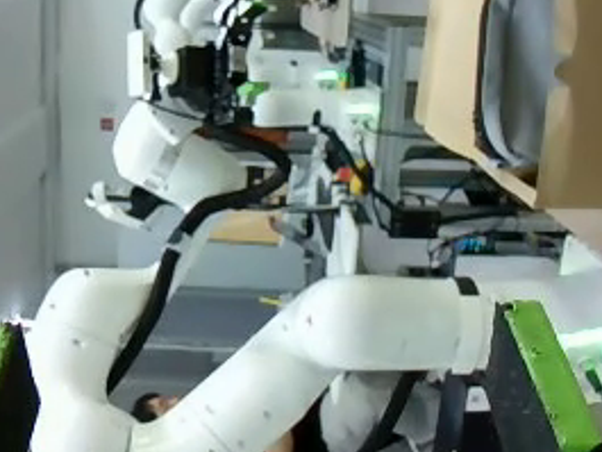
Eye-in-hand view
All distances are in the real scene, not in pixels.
> The spot at (x=114, y=53) to the spot at (x=514, y=85), how far? Answer in a sentence.
The real-world distance between the spot at (x=114, y=53) and the spot at (x=514, y=85) is approximately 523.4 centimetres.
> need distance the spot at (x=421, y=300) to the spot at (x=432, y=325)
Answer in a sentence.
The Euclidean distance from the spot at (x=421, y=300) to the spot at (x=432, y=325) measures 3.1 centimetres.
> How far into the scene is the spot at (x=96, y=110), counting from the camera? Answer in a sentence.
The spot at (x=96, y=110) is at a depth of 573.7 centimetres.
> Find the real distance, not the image one, between the spot at (x=562, y=282) and the spot at (x=30, y=246). Answer in a sentence.
Going straight from the spot at (x=562, y=282) to the spot at (x=30, y=246) covers 500.6 centimetres.
> What depth would a depth sensor at the camera report for the spot at (x=114, y=53)? Answer in a sentence.
Relative to the camera, the spot at (x=114, y=53) sits at a depth of 564.6 centimetres.
